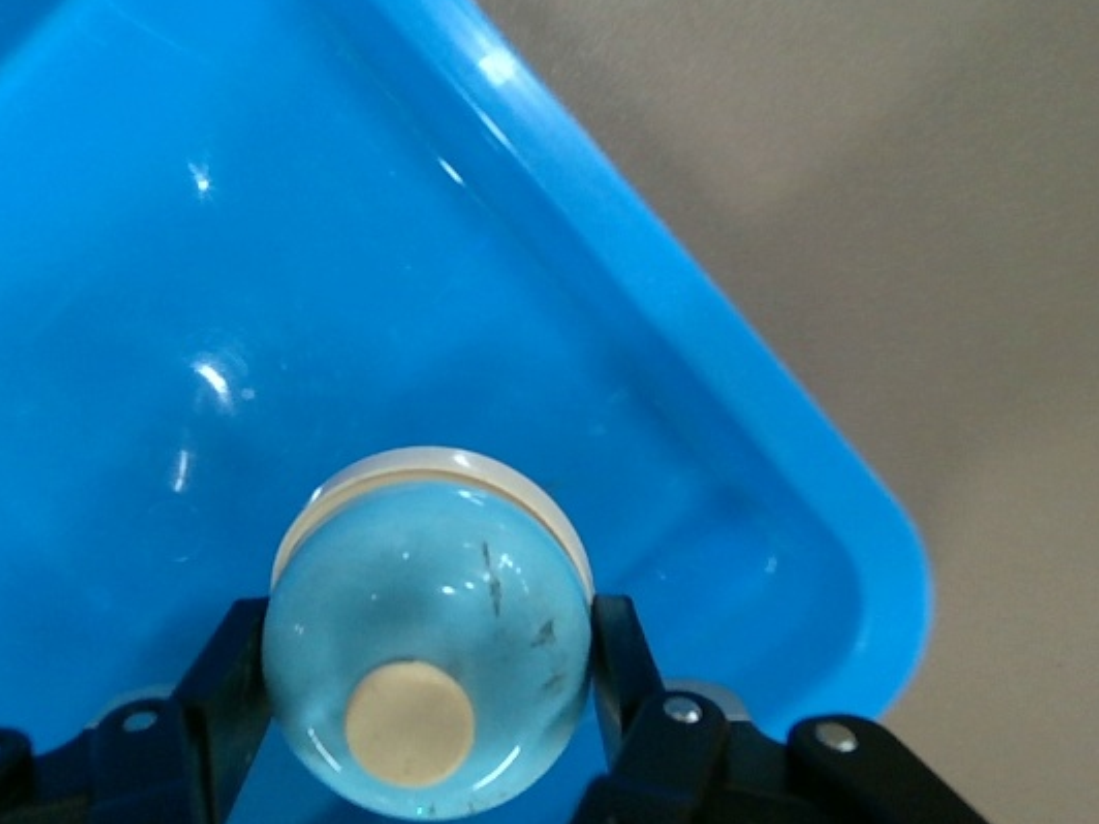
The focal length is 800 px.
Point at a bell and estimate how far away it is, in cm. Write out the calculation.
Pixel: (428, 639)
Edges: (265, 628), (591, 640)
Size in the image = sqrt((591 - 265)**2 + (640 - 628)**2) = 326 px
Physical size ~ 5.4 cm
Depth = focal length * physical size / size in the image = 800 * 5.4 / 326 = 13.3 cm
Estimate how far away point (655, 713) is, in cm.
11.1
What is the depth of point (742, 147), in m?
0.188
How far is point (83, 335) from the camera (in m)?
0.196
